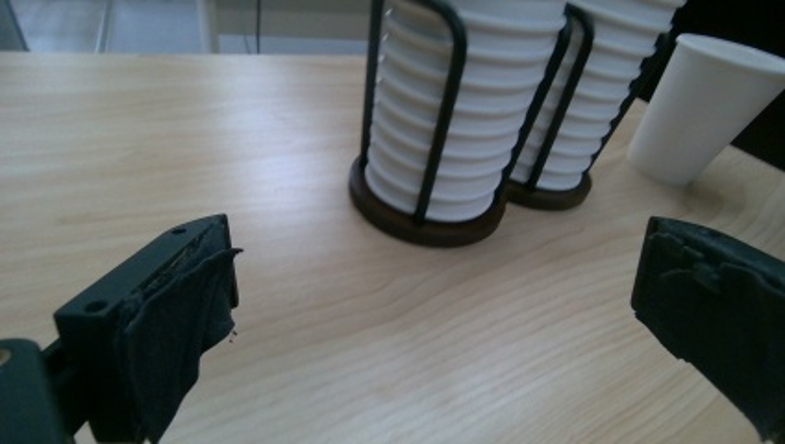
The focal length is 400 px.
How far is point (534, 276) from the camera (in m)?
0.238
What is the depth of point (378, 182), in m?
0.246
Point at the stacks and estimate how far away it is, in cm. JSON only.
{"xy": [482, 123], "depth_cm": 20.1}
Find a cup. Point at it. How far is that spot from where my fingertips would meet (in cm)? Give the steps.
Where the fingertips would meet: pixel (426, 248), depth ≈ 11.4 cm
Cup: pixel (702, 106), depth ≈ 31.6 cm
Forward = object depth − fingertip depth = 31.6 − 11.4 = 20.2 cm
Right of the fingertips ≈ 23.6 cm
Down from the fingertips ≈ -9.9 cm
Straight-line distance = √(forward² + right² + down²) = √(20.2² + 23.6² + (-9.9)²) = 32.6 cm
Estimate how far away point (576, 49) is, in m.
0.232
